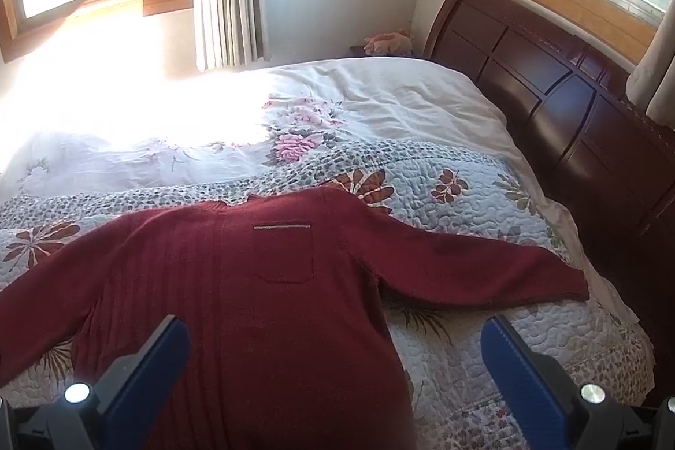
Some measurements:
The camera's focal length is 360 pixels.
Verify: width of the small chest pocket > 2 inches? True or false? true
I'm trying to figure out if the red cloth at (284, 420) or the small chest pocket is closer to the camera. Which? red cloth
